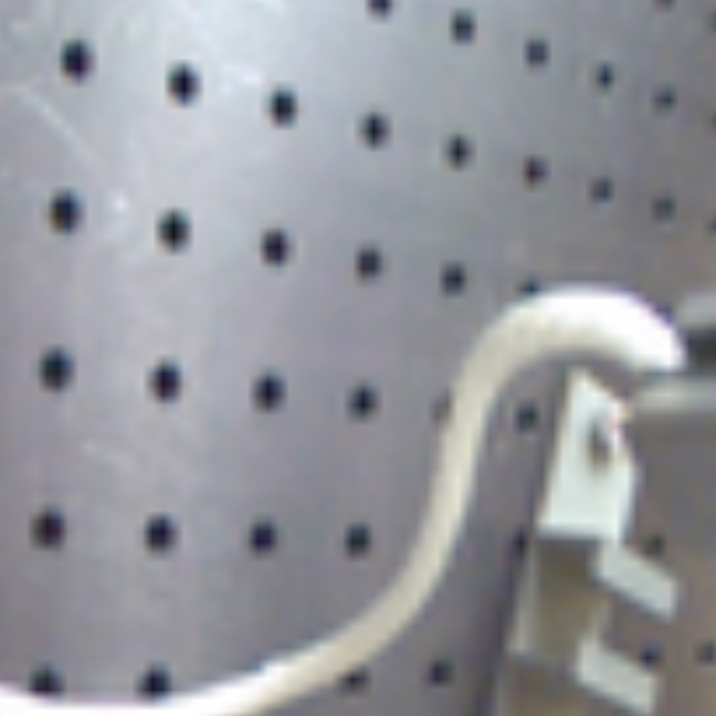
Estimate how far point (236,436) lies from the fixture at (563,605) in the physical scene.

9.3 centimetres

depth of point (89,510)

22.7 centimetres

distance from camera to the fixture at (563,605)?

27.8 centimetres

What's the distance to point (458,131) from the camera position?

27.7 centimetres

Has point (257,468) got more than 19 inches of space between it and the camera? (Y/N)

N

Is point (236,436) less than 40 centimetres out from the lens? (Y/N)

Y

